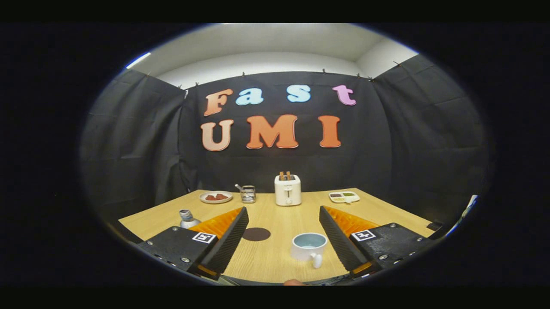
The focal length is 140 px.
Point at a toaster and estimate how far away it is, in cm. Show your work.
Position in the image: (285, 183)
Edges: (274, 188), (300, 188)
Apparent size = 300 - 274 = 26 px
Physical size: about 12.0 cm
Depth = focal length * physical size / apparent size = 140 * 12.0 / 26 = 64.6 cm
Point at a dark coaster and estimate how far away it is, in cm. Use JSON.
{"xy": [256, 234], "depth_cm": 38.9}
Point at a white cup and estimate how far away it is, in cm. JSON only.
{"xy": [308, 241], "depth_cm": 29.8}
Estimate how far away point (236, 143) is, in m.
0.90
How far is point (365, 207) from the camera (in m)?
0.51
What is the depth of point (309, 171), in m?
0.87
